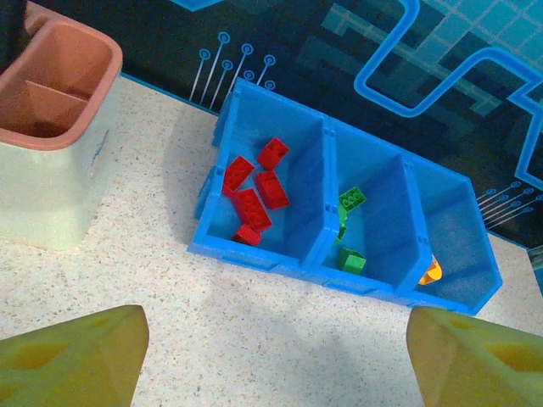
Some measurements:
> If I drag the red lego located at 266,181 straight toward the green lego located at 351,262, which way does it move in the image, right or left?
right
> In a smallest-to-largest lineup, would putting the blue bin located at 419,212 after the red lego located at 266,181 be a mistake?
no
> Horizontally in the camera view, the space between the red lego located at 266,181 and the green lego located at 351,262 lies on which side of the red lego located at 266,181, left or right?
right
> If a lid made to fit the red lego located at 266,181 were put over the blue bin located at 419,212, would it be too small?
yes
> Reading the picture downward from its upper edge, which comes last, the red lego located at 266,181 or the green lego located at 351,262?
the green lego
